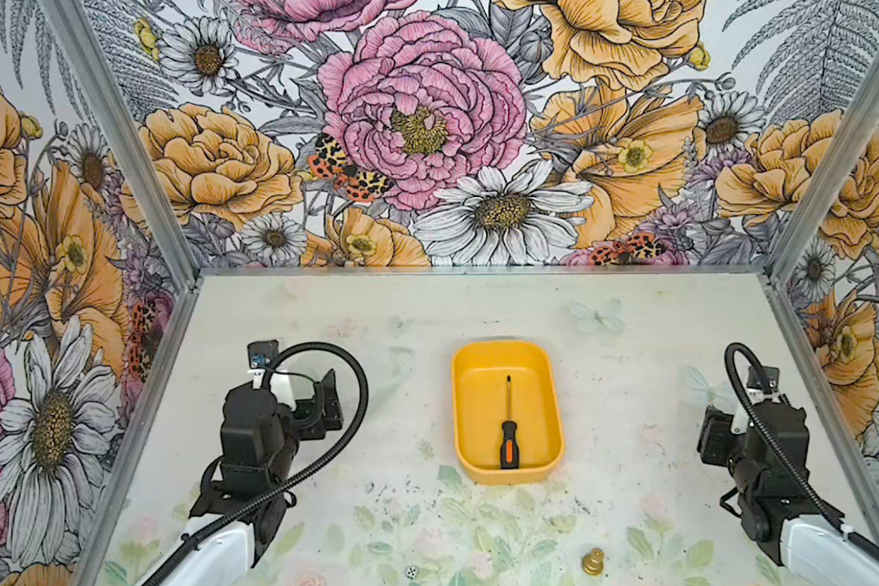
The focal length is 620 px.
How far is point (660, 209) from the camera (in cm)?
117.7
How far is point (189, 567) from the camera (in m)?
0.531
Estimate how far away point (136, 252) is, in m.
1.095
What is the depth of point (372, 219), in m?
1.182
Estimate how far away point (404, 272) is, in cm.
128.0
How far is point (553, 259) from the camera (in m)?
1.270
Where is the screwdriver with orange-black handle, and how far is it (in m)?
(510, 458), 0.941 m
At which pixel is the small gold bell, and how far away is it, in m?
(592, 564), 0.850 m
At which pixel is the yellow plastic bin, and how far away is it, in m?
(482, 366), 1.091 m
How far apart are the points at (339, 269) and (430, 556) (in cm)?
64.0
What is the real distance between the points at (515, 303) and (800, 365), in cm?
52.9
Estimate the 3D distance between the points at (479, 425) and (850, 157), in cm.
76.9
